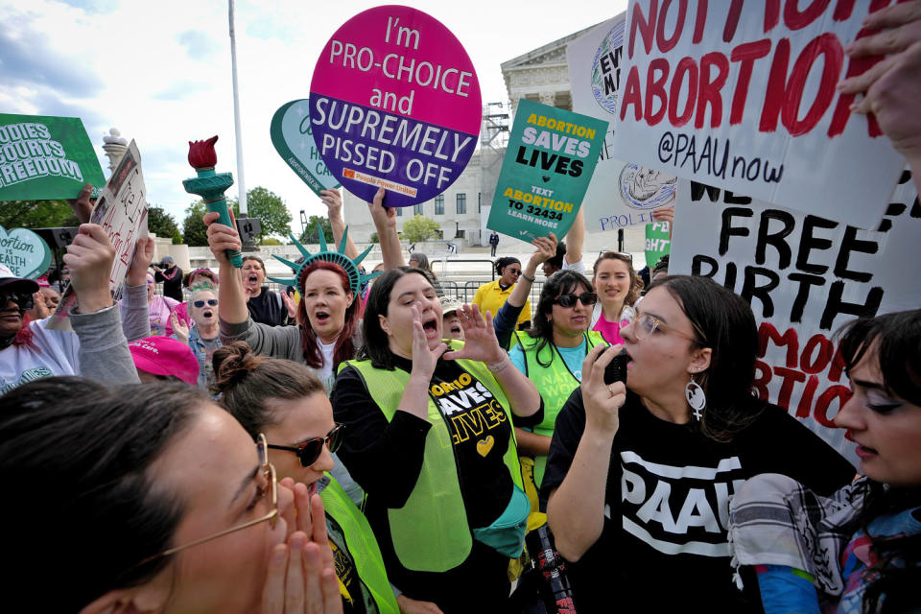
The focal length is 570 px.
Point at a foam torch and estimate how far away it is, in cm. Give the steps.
Location: (211, 186)
Opposite edges: (196, 141), (238, 268)
Apparent size = √((238 - 196)² + (268 - 141)²) = 134 px
Real size ≈ 33.5 cm
Distance from the camera = focal length × real size / apparent size = 570 × 33.5 / 134 = 142.5 cm
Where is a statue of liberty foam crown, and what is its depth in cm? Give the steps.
Location: (328, 257)
Opposite edges: (272, 256), (380, 271)
Apparent size = √((380 - 272)² + (271 - 256)²) = 109 px
Real size ≈ 38.6 cm
Distance from the camera = focal length × real size / apparent size = 570 × 38.6 / 109 = 201.9 cm
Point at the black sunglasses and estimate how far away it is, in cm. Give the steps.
Location: (315, 446)
Opposite edges: (272, 449), (342, 436)
Apparent size = √((342 - 272)² + (449 - 436)²) = 71 px
Real size ≈ 14.2 cm
Distance from the camera = focal length × real size / apparent size = 570 × 14.2 / 71 = 114.0 cm
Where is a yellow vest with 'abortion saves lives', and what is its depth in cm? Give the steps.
Location: (436, 481)
Opposite edges: (438, 571), (452, 341)
Apparent size = √((452 - 438)² + (571 - 341)²) = 230 px
Real size ≈ 53.7 cm
Distance from the camera = focal length × real size / apparent size = 570 × 53.7 / 230 = 133.1 cm
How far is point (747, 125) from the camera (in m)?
1.19
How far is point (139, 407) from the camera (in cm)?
71.0
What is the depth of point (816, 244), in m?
1.24
